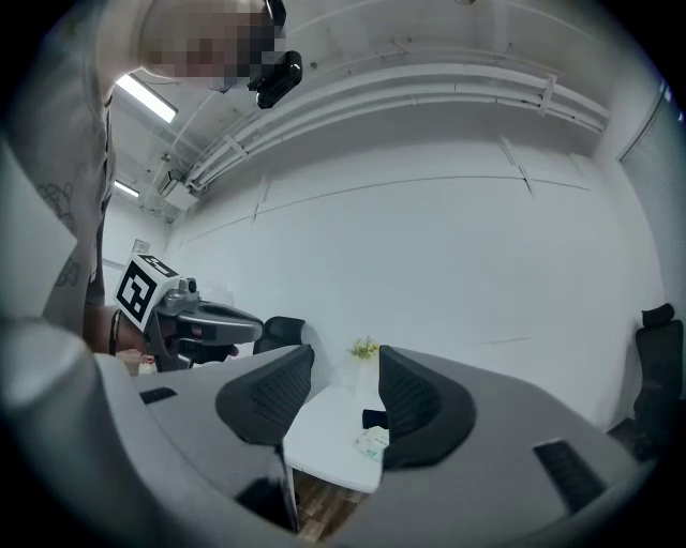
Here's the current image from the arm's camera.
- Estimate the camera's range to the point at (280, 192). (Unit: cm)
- 144.5cm
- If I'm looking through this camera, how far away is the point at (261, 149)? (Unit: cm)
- 126.5cm
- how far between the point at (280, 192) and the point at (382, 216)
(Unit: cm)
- 106.9cm
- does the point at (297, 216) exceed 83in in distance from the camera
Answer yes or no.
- no
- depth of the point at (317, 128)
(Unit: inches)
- 60.9in
